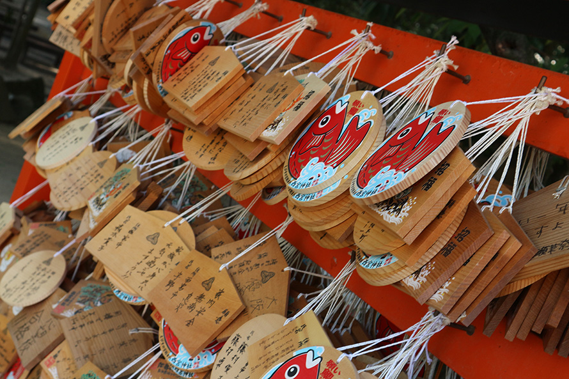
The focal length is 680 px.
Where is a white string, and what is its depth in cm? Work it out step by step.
Location: (272, 44)
Endpoints: (240, 61), (316, 21)
Apparent span = √((316 - 240)² + (61 - 21)²) = 86 px
Actual span ≈ 8.9 cm
Distance = focal length × actual span / apparent span = 680 × 8.9 / 86 = 70.4 cm
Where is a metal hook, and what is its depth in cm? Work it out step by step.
Location: (452, 71)
Endpoints: (440, 50), (466, 84)
Apparent span = √((466 - 440)² + (84 - 50)²) = 43 px
Actual span ≈ 3.4 cm
Distance = focal length × actual span / apparent span = 680 × 3.4 / 43 = 53.8 cm
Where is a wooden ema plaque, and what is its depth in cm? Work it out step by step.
Location: (410, 153)
Endpoints: (353, 197), (466, 108)
Apparent span = √((466 - 353)² + (197 - 108)²) = 144 px
Actual span ≈ 9.6 cm
Distance = focal length × actual span / apparent span = 680 × 9.6 / 144 = 45.3 cm
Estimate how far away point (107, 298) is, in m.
0.80
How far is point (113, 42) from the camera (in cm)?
79.5
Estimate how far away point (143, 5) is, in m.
0.81
